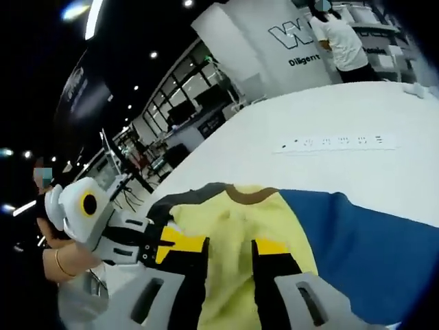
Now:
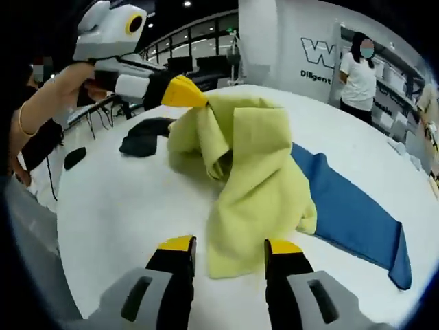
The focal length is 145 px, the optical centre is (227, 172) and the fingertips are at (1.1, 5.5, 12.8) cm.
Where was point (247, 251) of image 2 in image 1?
out of view
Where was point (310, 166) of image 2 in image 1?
[325, 220]
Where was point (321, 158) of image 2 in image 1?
[339, 199]
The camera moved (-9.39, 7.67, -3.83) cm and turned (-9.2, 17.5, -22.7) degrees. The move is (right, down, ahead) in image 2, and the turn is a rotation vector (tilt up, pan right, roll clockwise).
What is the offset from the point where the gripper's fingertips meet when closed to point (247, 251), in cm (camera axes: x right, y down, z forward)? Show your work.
In image 1: out of view, so can't triangulate
Depth by eye ≈ 12.0 cm
Right of the camera ≈ 1.8 cm
Down from the camera ≈ 7.3 cm
Offset = (right, down, depth) - fingertips = (1.8, 7.3, 12.0) - (1.1, 5.5, 12.8) = (0.7, 1.8, -0.8) cm
Between the fingers? no
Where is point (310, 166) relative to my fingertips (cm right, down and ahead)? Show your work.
In image 1: (325, 220)
Lens distortion: significant, but it mostly cancels in the depth
Without the rotation = (325, 220) rotated by (9.2, -17.5, 22.7) degrees = (251, 212)
Parallax in x = 251 - 310 = -59 px
Pixels from centre = 251 - 227 = 24 px
Depth = (focal length · move right - pixels from centre · move ahead) / parallax = (145 · (-9.39) - 24 · (-3.83)) / (-59) = (-1361.55 - (-91.92)) / (-59) = -1269.63 / (-59) = 21.5 cm
Right of the camera ≈ 13.8 cm
Down from the camera ≈ -1.0 cm
Offset = (right, down, depth) - fingertips = (13.8, -1.0, 21.5) - (1.1, 5.5, 12.8) = (12.7, -6.5, 8.7) cm
Between the fingers? no
